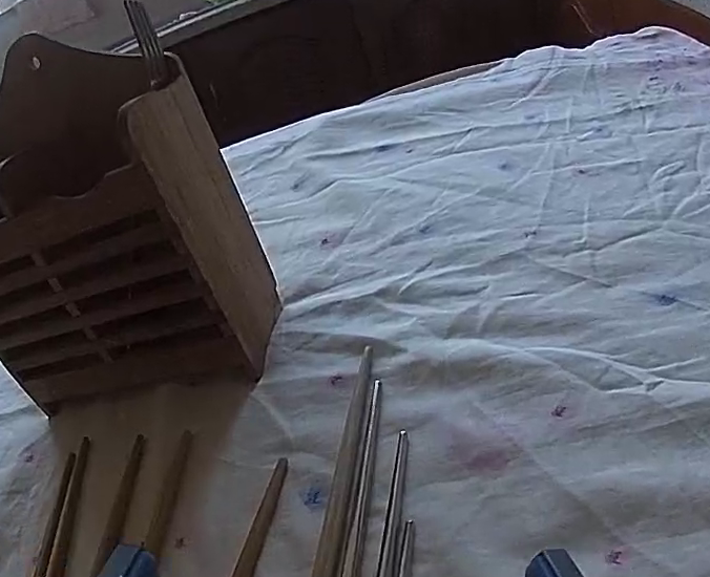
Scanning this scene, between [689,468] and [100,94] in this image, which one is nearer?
[689,468]

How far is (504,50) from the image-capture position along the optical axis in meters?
1.23

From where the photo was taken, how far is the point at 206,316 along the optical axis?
0.28 m

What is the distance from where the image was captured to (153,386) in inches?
12.42

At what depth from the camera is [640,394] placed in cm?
21.7

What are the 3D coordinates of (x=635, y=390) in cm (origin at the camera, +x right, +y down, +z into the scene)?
(10.3, 3.5, 21.9)

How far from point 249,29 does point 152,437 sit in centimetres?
111.4

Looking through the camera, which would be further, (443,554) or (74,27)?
(74,27)

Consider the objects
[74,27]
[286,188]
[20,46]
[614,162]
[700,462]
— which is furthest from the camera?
[74,27]

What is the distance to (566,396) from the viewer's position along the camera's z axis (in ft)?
0.75

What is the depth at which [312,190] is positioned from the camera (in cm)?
44.0

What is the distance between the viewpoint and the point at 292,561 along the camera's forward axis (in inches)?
8.20

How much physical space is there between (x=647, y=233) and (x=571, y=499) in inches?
6.09

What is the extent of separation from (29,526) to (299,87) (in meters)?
1.16

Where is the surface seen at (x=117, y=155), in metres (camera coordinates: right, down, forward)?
(-0.111, -0.065, 0.288)

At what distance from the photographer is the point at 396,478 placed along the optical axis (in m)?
0.22

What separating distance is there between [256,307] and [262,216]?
0.14 meters
